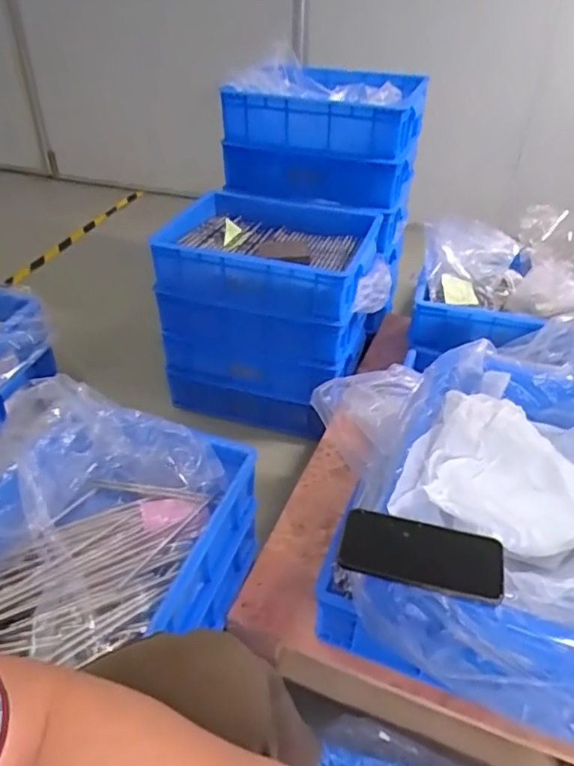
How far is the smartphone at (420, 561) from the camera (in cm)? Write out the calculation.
Opposite edges: (341, 537), (503, 574)
Physical size parallel to the image plane ≈ 17.0 cm
Apparent size = √((503 - 341)² + (574 - 537)²) = 166 px
Focal length ≈ 580 px
Distance = focal length × physical size / apparent size = 580 × 17.0 / 166 = 59.4 cm
